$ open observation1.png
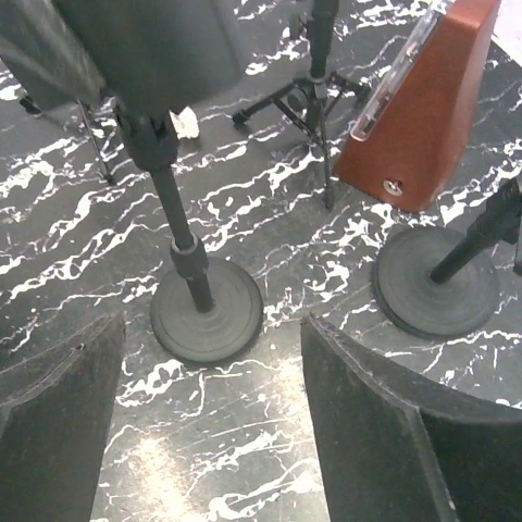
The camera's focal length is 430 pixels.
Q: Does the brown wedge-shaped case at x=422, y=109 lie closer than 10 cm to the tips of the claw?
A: nope
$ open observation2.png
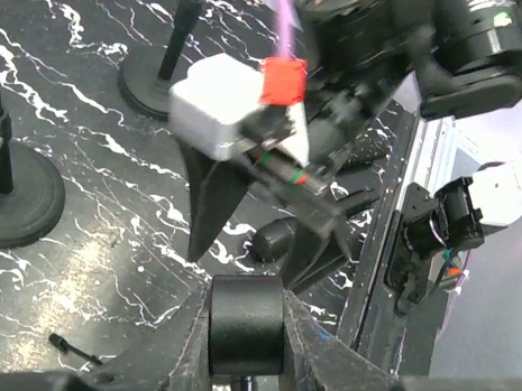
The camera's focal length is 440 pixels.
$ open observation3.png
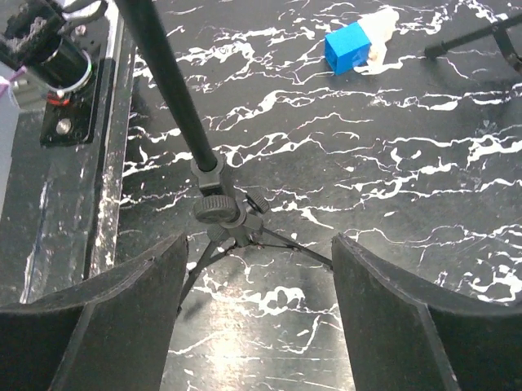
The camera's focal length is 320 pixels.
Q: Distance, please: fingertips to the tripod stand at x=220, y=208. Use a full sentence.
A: The gap between the jaw tips and the tripod stand at x=220, y=208 is about 4.0 cm.
